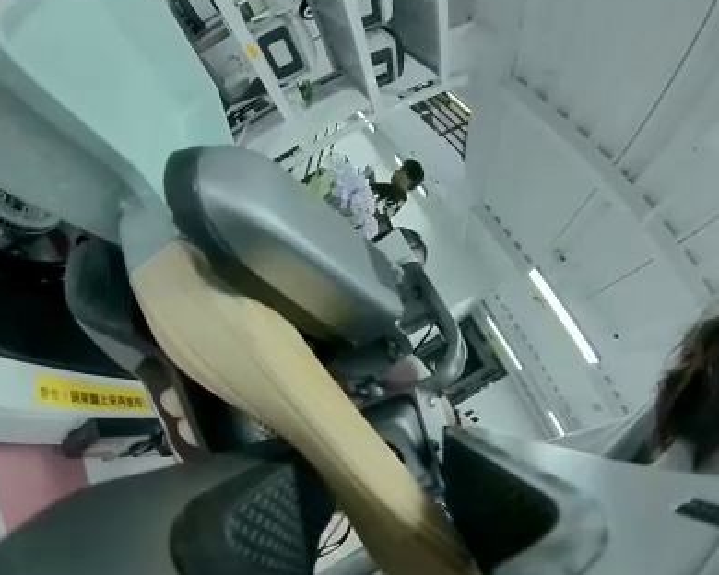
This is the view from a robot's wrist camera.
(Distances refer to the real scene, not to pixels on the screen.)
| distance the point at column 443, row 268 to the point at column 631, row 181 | 316 centimetres |
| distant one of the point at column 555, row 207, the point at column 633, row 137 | The point at column 555, row 207 |
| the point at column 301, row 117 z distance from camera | 157 centimetres |
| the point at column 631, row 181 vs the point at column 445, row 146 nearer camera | The point at column 631, row 181 |
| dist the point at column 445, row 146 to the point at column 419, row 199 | 103 centimetres |
